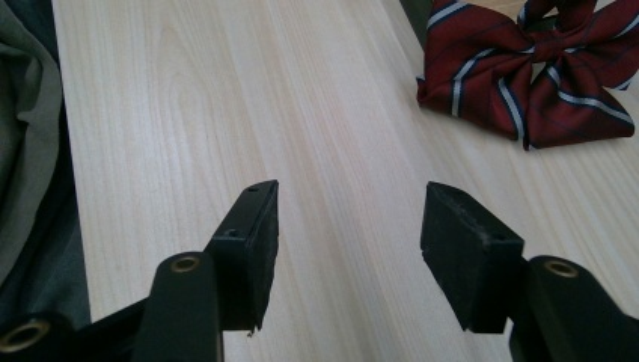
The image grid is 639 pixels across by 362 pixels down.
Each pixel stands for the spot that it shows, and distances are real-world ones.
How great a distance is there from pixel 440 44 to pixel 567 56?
7.1 centimetres

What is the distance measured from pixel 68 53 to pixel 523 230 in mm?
299

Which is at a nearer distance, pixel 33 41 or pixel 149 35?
pixel 149 35

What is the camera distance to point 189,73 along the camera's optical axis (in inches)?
8.12

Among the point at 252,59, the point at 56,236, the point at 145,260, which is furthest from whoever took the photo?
the point at 56,236

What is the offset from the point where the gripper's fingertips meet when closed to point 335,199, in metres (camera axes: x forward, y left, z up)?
(0.076, -0.001, -0.002)

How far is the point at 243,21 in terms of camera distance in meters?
0.218

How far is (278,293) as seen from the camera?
0.173 meters

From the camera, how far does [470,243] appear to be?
7.6 cm

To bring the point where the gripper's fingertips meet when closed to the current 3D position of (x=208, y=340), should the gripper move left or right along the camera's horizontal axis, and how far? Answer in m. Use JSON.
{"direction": "left", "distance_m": 0.026}

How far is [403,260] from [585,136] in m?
0.134

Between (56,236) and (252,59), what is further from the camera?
(56,236)

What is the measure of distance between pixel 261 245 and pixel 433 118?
160mm

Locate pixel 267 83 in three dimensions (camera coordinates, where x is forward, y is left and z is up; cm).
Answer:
(20.6, 3.2, 6.2)

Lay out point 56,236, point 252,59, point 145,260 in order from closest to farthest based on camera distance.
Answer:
point 145,260, point 252,59, point 56,236

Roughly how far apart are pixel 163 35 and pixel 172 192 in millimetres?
107

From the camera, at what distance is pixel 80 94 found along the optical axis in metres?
0.199

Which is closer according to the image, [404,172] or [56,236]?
[404,172]

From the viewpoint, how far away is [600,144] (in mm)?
205

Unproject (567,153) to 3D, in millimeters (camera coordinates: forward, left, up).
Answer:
(202, -155, 18)

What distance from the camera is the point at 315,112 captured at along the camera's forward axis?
0.664 feet

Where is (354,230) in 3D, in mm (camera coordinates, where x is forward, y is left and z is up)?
(184, -21, -27)

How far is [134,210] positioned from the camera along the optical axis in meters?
0.182

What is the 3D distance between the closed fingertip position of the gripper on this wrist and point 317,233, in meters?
0.074

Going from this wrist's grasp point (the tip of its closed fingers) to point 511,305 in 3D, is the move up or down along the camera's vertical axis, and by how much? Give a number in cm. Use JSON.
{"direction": "down", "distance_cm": 1.9}

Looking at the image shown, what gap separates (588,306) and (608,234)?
0.589 ft

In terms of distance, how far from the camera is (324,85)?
208mm
